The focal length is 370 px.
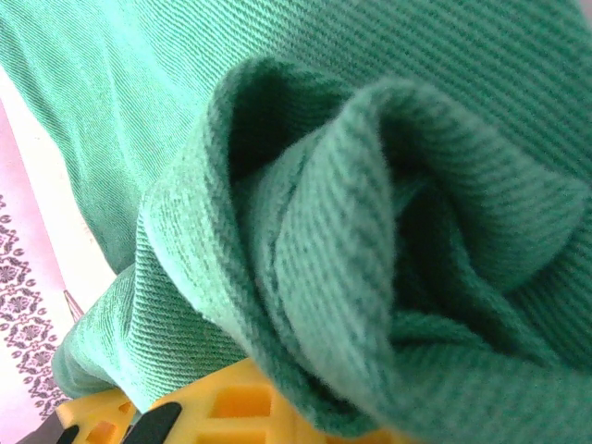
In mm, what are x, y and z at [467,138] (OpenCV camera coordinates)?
(29, -15, 61)

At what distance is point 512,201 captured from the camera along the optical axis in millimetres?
64

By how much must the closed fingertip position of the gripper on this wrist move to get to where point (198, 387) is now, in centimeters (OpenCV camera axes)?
(-1.9, -0.5, -2.4)

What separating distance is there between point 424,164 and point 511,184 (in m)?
0.015

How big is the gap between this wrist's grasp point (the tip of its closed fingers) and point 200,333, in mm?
30

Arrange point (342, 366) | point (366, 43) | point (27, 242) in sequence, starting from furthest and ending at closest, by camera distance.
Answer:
point (27, 242), point (366, 43), point (342, 366)

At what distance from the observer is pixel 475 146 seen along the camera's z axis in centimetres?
6.2

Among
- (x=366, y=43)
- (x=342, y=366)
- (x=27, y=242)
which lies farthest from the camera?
(x=27, y=242)

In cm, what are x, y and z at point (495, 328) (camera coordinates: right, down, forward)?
(3.8, 2.0, 7.0)

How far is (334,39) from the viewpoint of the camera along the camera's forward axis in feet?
0.263

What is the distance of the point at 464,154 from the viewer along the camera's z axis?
0.063 metres

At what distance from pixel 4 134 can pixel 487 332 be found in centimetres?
67.4

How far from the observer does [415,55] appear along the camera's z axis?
0.073m

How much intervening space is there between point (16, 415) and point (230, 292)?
83.7 centimetres

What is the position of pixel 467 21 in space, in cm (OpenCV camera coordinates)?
(3.2, -3.8, 6.7)

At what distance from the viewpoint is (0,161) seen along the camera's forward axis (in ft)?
1.795

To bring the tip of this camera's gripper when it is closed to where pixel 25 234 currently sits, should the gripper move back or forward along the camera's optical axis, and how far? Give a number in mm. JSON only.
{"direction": "forward", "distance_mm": 503}

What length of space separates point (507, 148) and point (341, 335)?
4.3cm

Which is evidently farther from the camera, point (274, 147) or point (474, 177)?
point (274, 147)

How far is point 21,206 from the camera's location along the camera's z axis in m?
0.583

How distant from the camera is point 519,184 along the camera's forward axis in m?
0.063

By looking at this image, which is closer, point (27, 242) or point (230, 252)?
point (230, 252)

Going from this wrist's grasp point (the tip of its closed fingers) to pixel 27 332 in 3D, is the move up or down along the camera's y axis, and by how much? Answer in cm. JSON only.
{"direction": "down", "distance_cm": 15.3}

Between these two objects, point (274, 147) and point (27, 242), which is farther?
point (27, 242)

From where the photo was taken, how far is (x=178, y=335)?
0.104 meters

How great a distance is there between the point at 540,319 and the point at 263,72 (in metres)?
0.074
